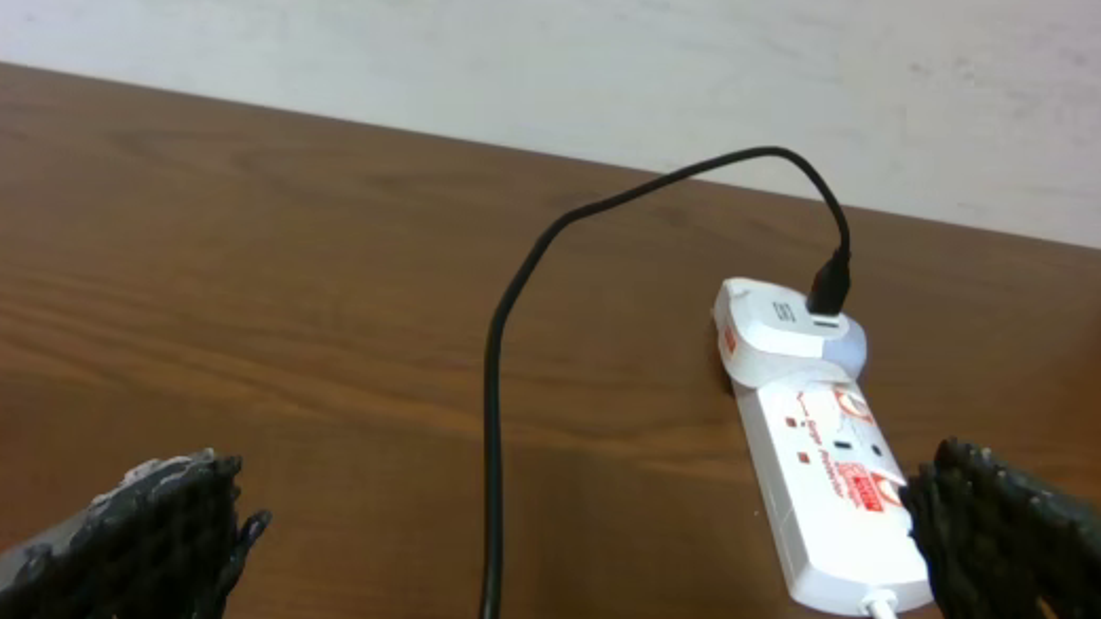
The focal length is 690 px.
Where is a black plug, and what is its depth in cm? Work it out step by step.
Position in the image: (829, 290)
Endpoints: (820, 314), (844, 251)
Apparent size = sqrt((844 - 820)^2 + (314 - 251)^2) = 67 px
Actual size ≈ 3.5 cm
Depth = focal length * actual size / apparent size = 690 * 3.5 / 67 = 36.0 cm
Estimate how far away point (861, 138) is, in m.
0.606
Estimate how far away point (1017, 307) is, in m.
0.525
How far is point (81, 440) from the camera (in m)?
0.283
